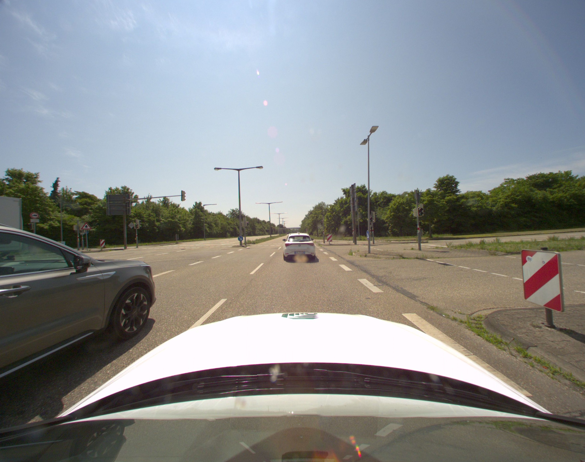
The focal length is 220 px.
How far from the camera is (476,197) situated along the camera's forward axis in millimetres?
40285

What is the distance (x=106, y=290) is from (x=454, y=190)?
164 feet

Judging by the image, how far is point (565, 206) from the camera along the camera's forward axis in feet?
133

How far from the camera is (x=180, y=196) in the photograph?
24859 millimetres

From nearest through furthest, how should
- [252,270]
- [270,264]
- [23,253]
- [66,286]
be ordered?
[23,253], [66,286], [252,270], [270,264]

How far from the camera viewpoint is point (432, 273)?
723 centimetres

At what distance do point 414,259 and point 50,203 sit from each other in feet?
165

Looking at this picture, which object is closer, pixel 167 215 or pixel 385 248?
pixel 385 248

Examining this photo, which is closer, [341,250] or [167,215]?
[341,250]

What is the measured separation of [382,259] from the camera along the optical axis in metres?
10.8

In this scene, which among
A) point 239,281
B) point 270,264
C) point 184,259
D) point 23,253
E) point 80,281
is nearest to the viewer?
point 23,253

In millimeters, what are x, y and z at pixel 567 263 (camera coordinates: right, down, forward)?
(10317, 1275, 8343)

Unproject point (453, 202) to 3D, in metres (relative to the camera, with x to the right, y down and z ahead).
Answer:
(27.06, -4.71, 37.83)

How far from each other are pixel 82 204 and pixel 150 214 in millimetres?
10326

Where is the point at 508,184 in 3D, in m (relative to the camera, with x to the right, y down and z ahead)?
(42.71, -8.95, 44.09)

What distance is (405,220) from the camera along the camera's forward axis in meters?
40.4

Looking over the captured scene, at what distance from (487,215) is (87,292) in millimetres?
53540

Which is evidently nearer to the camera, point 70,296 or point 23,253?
point 23,253

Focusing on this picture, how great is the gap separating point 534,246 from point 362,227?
3165 cm

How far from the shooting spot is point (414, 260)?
34.0 ft

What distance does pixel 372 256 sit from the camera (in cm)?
1201

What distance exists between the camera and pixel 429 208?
3008 cm

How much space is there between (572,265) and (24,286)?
13894 millimetres
